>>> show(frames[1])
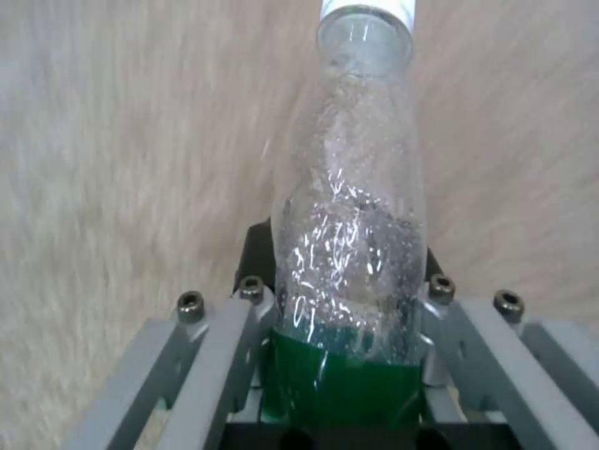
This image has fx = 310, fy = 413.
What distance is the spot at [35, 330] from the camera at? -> Around 19.3 cm.
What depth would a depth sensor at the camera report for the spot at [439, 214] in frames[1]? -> Around 18.6 cm.
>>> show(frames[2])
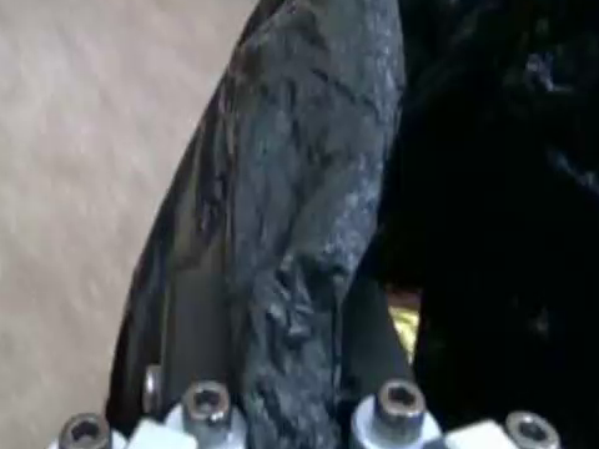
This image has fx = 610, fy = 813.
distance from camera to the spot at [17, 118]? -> Around 65.2 cm.
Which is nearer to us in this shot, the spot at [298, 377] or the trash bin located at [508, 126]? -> The spot at [298, 377].
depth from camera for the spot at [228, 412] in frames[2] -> Around 9.0 cm.
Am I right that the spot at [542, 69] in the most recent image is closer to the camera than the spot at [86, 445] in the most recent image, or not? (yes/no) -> No.
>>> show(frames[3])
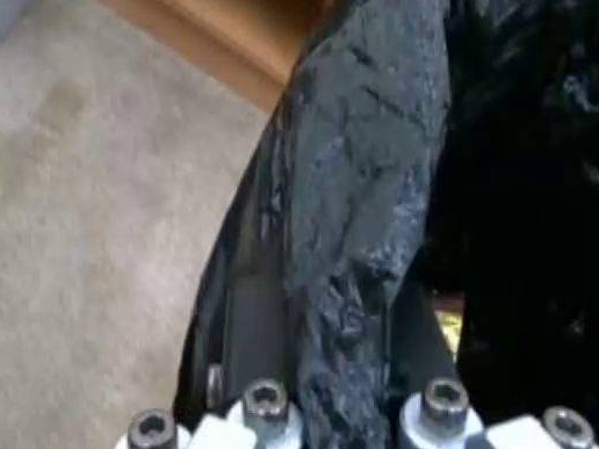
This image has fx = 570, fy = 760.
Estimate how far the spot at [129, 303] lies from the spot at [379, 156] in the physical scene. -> Around 54.5 cm.
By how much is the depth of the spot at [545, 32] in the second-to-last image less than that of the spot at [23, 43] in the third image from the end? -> 5.8 cm.
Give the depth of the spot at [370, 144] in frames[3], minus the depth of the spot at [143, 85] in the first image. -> -11.5 cm.
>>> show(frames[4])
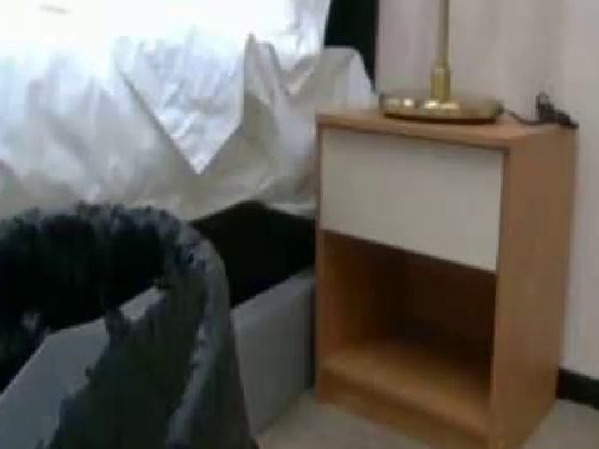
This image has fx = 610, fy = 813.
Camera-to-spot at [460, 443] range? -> Around 103.0 cm.
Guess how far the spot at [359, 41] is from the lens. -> Around 143.7 cm.
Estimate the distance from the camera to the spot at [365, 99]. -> Around 140.7 cm.
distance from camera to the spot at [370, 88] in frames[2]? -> Around 11.4 cm.
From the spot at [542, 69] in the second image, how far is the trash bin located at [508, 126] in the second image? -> Around 1.7 cm.
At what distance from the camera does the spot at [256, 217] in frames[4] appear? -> Around 115.5 cm.
